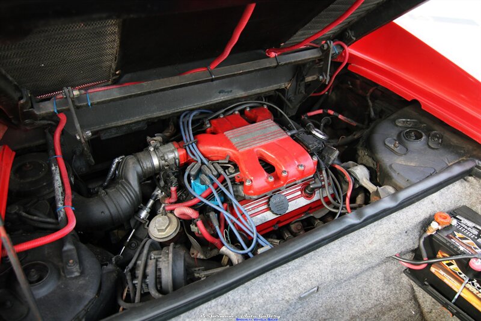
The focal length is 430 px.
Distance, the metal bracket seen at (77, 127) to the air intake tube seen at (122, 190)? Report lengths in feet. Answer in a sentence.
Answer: It's about 0.8 ft.
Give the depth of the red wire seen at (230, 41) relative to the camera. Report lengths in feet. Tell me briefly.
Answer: About 4.3 ft from the camera.
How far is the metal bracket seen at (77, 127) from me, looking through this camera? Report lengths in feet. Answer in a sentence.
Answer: I'd estimate 4.4 ft.
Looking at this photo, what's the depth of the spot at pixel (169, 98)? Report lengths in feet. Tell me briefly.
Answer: Maybe 5.1 ft.
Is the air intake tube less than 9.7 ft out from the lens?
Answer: Yes.
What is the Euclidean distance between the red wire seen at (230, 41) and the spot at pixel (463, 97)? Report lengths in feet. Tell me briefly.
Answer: Close to 3.1 ft.
